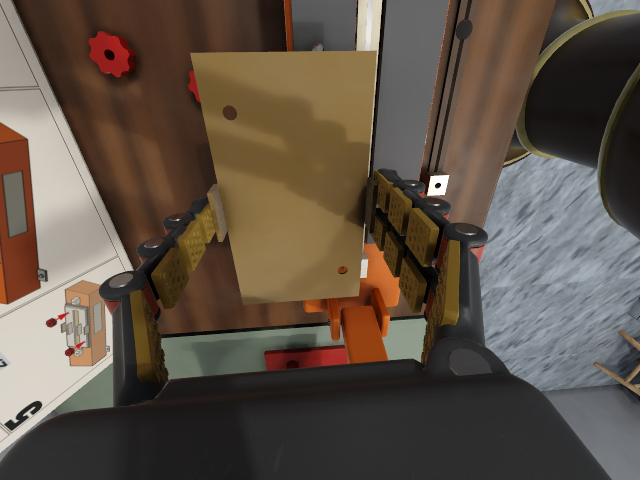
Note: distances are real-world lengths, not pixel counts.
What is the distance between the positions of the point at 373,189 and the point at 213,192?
3.63 inches

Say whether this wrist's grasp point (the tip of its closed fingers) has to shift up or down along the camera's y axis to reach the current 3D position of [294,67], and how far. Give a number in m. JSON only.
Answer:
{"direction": "up", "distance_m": 0.073}

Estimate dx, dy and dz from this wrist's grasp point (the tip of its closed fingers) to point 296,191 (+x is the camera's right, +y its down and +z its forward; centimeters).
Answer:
(0.0, -1.6, 0.7)

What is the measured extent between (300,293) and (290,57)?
15.4 cm

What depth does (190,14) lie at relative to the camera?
202 millimetres

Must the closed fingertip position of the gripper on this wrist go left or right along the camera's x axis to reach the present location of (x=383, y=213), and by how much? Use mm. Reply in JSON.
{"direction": "right", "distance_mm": 54}

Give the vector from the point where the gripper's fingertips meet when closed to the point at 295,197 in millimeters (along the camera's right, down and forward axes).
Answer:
(-1, -12, 9)

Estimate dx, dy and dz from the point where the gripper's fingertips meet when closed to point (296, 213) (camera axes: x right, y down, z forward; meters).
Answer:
(-0.001, -0.003, 0.015)

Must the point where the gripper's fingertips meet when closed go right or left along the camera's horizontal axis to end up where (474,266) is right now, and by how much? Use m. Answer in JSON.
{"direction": "right", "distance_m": 0.064}

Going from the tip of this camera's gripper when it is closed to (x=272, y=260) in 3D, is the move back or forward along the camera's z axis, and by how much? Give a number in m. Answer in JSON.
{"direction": "forward", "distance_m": 0.032}

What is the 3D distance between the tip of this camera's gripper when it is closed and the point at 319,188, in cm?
2.4

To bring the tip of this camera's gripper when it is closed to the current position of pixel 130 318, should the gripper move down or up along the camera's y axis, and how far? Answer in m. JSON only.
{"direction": "down", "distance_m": 0.039}

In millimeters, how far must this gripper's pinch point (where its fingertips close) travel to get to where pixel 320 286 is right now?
71

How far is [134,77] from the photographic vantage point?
21.8cm

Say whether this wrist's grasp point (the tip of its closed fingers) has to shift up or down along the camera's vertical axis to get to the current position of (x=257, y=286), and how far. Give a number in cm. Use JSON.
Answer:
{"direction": "down", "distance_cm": 5.0}

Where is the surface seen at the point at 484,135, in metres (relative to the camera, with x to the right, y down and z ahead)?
(0.156, -0.099, 0.264)

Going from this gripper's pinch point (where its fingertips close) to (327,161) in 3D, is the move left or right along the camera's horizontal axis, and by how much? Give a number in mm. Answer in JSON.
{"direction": "right", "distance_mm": 19}

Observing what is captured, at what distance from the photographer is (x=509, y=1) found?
213 mm

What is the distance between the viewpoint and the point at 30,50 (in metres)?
0.199
